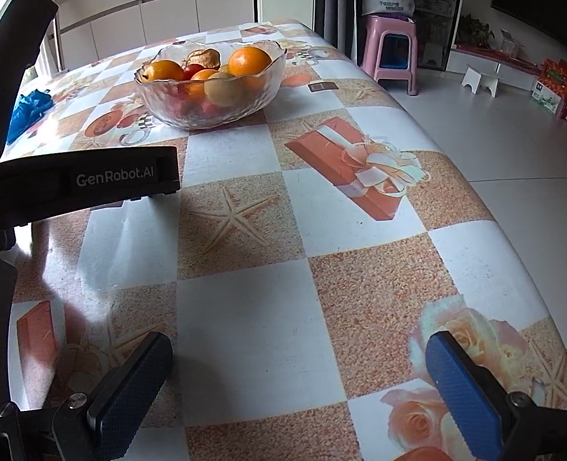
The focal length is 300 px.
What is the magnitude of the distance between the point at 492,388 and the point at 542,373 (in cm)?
6.3

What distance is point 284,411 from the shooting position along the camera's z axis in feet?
0.314

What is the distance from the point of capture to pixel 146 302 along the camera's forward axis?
12.7 centimetres

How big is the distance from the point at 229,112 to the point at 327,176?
0.292 ft

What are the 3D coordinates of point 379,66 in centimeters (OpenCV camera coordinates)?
(51.3, -91.8, 143.4)

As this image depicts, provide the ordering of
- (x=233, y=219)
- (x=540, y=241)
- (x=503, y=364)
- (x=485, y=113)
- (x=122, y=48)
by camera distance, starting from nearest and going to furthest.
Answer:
(x=503, y=364) < (x=233, y=219) < (x=540, y=241) < (x=122, y=48) < (x=485, y=113)

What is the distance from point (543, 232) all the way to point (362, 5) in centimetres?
134.6

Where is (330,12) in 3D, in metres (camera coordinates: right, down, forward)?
(0.215, -1.086, 1.195)

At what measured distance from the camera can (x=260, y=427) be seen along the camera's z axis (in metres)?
0.092

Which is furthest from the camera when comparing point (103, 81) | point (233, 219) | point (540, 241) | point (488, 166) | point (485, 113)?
point (485, 113)

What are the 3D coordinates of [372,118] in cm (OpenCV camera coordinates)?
(6.8, -8.9, 21.8)

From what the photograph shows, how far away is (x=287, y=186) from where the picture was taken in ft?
0.572

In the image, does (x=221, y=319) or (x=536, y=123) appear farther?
(x=536, y=123)

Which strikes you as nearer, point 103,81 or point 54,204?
point 54,204

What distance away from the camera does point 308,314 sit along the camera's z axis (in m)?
0.122

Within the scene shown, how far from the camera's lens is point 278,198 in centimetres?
16.8

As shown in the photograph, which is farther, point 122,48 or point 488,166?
point 122,48

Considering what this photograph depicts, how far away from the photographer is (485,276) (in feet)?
0.404

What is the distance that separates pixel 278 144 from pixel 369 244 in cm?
10.2

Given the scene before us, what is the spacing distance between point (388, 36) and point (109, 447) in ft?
5.827

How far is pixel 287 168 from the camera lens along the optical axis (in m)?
0.186

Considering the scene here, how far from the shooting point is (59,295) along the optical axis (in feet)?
0.421

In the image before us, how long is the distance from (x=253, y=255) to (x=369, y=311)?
0.060m
